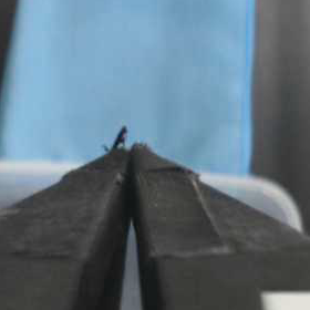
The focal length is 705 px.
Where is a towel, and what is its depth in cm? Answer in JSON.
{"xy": [129, 60], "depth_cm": 42.0}
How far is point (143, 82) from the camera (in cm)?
41.6
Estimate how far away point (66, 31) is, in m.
0.426
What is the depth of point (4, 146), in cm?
40.2
